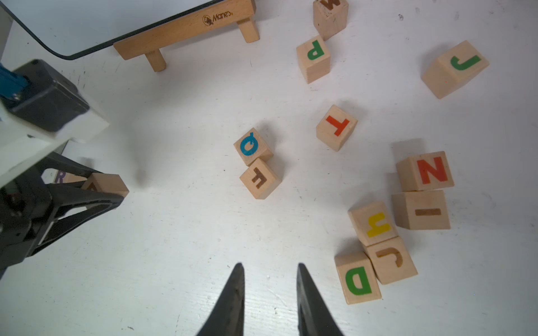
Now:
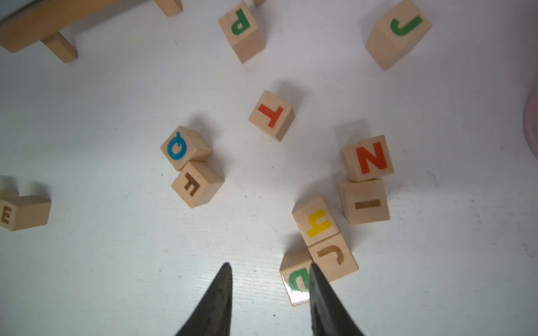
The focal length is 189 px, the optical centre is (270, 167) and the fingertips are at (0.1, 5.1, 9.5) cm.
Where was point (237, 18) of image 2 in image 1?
[313, 47]
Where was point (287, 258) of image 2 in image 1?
[338, 259]
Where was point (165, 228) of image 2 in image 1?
[221, 218]
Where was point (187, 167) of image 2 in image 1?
[256, 163]
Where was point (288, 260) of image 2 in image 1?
[341, 260]
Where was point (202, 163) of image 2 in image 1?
[265, 162]
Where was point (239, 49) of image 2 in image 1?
[311, 72]
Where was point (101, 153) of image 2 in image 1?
[173, 147]
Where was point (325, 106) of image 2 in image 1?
[382, 125]
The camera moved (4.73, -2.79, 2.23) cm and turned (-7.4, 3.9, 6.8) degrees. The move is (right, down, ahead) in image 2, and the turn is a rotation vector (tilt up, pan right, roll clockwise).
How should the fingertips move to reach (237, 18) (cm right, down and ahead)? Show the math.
Match in image 1: (313, 47)
Lens distortion: small
Without the rotation = (313, 47) rotated by (7.4, -3.9, -6.8) degrees = (286, 7)
Disparity in x = 286 − 237 = 49 px
Pixels from centre = 286 − 270 = 16 px
Depth = (focal length × move right − pixels from centre × move ahead) ÷ disparity = (189 × 4.73 − 16 × 2.23) ÷ 49 = (893.97 − 35.68) ÷ 49 = 858.29 ÷ 49 = 17.5 cm
Right of the camera ≈ -3.1 cm
Down from the camera ≈ -12.9 cm
From the fingertips = (right, down, depth) − fingertips = (-3.1, -12.9, 17.5) − (0.1, 5.1, 9.5) = (-3.2, -18.0, 8.0) cm
Is that point where the fingertips would close? no
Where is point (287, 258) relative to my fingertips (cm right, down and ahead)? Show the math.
Match in image 1: (338, 259)
Lens distortion: small
Without the rotation = (338, 259) rotated by (7.4, -3.9, -6.8) degrees = (329, 222)
Disparity in x = 329 − 287 = 42 px
Pixels from centre = 329 − 270 = 59 px
Depth = (focal length × move right − pixels from centre × move ahead) ÷ disparity = (189 × 4.73 − 59 × 2.23) ÷ 42 = (893.97 − 131.57) ÷ 42 = 762.4 ÷ 42 = 18.2 cm
Right of the camera ≈ 1.6 cm
Down from the camera ≈ 8.1 cm
From the fingertips = (right, down, depth) − fingertips = (1.6, 8.1, 18.2) − (0.1, 5.1, 9.5) = (1.5, 3.0, 8.7) cm
Is that point where the fingertips would close? no
